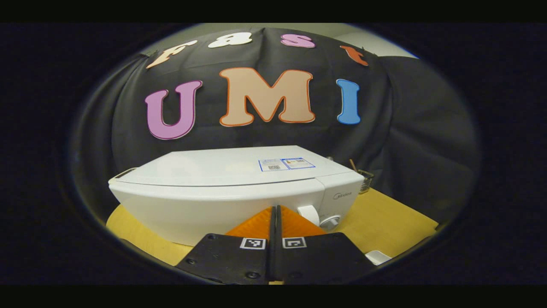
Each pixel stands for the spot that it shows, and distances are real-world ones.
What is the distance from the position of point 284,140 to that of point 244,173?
34.8 cm

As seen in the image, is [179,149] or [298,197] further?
[179,149]

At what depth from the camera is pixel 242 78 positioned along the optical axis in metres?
0.402

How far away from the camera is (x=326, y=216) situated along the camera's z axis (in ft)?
0.605

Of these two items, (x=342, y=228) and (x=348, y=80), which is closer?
(x=342, y=228)

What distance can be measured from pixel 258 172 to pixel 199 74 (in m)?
0.475

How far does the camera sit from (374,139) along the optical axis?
2.005ft

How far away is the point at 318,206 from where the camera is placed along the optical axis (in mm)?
167

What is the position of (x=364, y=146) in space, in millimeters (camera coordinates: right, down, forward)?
(478, -61, 599)

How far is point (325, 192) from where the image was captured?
16.0 centimetres

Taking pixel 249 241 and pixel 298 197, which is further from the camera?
pixel 298 197

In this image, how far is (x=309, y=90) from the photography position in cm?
46.7

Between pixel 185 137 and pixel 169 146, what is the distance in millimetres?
92

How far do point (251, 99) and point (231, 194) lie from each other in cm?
40.6

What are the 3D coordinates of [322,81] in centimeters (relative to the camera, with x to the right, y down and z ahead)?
(20.8, -35.8, 46.9)

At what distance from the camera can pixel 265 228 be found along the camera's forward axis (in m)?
0.099

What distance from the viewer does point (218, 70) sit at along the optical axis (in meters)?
0.374

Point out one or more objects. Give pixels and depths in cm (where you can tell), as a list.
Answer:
- glass (366, 179)
- white microwave (231, 188): 15.0 cm
